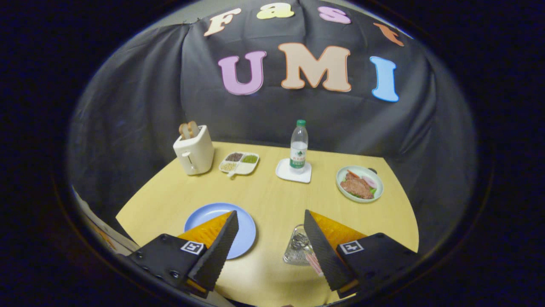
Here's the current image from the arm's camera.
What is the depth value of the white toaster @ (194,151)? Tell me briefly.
It's roughly 18.7 inches from the lens.
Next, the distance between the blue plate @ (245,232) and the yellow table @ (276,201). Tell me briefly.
About 6.2 inches.
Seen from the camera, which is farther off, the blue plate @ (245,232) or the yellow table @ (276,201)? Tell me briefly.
The more distant is the yellow table.
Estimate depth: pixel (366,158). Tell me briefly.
Depth: 24.2 inches.
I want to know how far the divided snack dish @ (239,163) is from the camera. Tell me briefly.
That's 23.4 inches.
